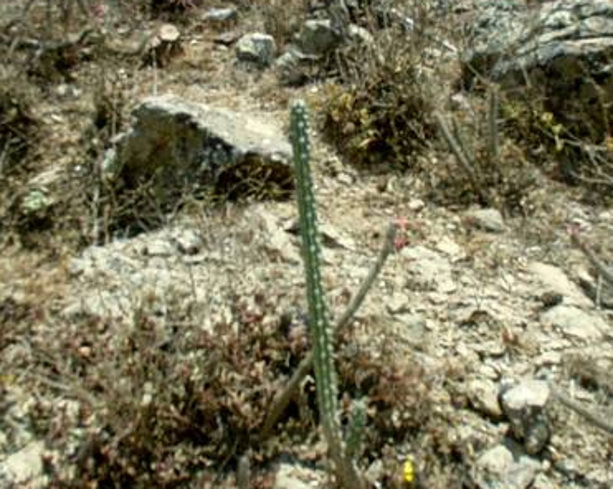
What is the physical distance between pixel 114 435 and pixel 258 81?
2477 mm

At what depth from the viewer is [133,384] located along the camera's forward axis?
2927mm

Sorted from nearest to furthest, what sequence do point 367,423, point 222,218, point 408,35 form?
1. point 367,423
2. point 222,218
3. point 408,35

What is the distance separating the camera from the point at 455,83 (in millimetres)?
4547

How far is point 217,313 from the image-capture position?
3.13m

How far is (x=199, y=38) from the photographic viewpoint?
17.5 feet

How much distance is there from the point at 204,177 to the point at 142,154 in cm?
32

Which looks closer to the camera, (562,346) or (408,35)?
(562,346)

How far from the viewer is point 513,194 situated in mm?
3957

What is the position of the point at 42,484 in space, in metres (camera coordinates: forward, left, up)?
(2.90, 0.77, -0.70)

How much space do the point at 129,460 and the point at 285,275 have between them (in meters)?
0.85

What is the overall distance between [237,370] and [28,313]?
0.92 metres

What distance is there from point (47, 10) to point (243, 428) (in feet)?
9.95

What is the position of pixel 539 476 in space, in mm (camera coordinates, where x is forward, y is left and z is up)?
(2794, -673, -666)

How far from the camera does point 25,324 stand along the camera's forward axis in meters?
3.38

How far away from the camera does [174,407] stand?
2895 mm

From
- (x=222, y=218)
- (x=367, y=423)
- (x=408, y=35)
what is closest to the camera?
(x=367, y=423)

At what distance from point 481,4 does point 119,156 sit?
2230 mm

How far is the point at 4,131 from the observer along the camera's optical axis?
4.45 m

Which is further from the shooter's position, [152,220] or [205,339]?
[152,220]

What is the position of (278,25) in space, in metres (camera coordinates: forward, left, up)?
(5.29, 0.16, 1.23)

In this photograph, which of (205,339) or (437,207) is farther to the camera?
(437,207)

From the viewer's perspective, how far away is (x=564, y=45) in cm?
436
